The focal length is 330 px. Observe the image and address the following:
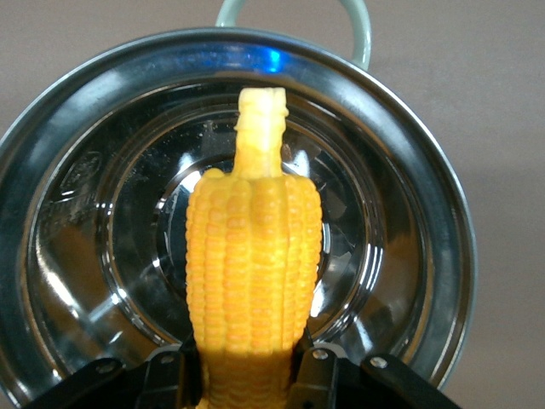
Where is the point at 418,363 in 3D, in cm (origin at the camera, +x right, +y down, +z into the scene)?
(7.3, 8.0, 16.5)

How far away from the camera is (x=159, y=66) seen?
0.448 ft

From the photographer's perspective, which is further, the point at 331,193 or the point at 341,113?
the point at 331,193

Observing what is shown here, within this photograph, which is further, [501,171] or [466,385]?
[466,385]

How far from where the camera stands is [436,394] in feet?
0.30

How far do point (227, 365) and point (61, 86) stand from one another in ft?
0.42

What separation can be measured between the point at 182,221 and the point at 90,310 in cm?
7.4

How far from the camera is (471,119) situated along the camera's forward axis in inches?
10.68

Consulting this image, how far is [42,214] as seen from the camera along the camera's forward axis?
160mm

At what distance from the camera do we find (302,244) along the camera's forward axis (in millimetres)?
113

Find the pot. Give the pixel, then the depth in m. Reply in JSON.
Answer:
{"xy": [76, 169], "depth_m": 0.163}

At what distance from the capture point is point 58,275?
176mm

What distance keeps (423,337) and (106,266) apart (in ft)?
0.61

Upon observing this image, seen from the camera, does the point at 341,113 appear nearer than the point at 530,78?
Yes

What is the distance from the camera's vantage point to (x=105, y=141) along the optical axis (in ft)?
0.54

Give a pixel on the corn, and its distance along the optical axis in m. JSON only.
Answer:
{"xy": [253, 280], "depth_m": 0.110}

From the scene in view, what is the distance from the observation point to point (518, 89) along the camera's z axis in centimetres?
26.7

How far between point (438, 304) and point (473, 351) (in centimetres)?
20.5

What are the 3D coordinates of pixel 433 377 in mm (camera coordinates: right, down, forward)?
(78, 84, 161)
